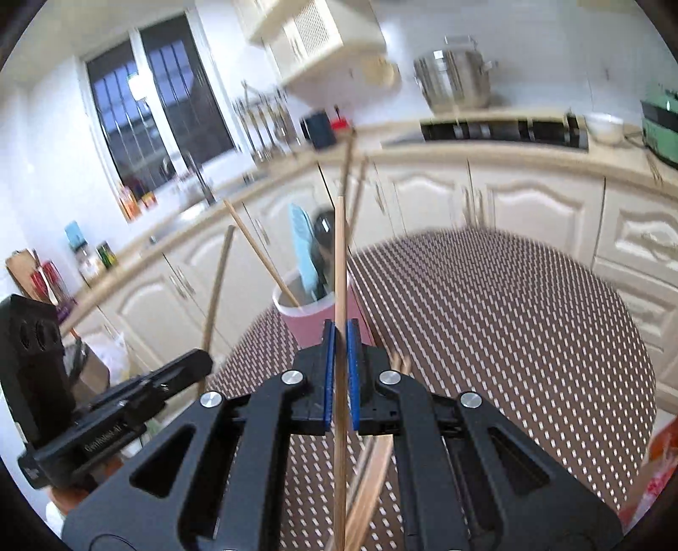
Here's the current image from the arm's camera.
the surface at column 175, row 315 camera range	94.8 centimeters
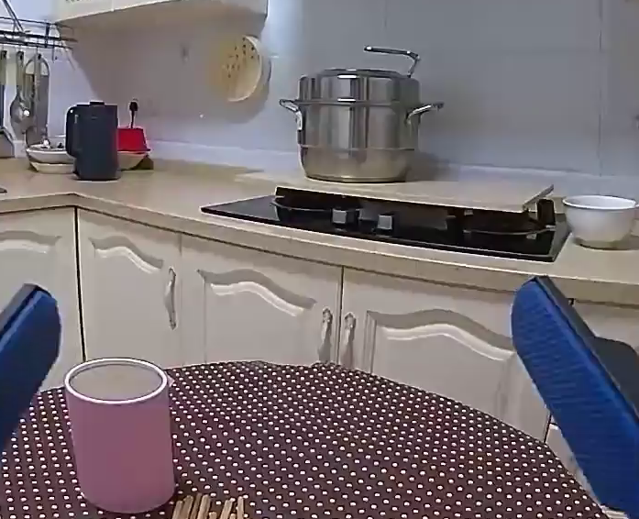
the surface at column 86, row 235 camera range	137.5 centimeters
